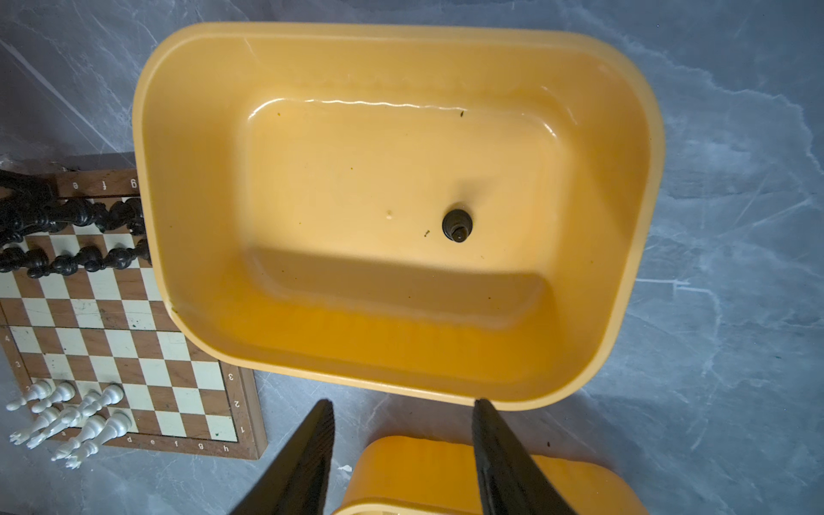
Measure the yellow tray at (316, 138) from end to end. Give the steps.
Physical size ~ 24.4 cm
Edges: (143, 205), (649, 225)
Apparent size = sqrt((649 - 143)**2 + (225 - 205)**2) = 506 px
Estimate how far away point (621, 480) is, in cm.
21.5
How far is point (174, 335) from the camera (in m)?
0.236
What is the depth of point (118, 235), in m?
0.222
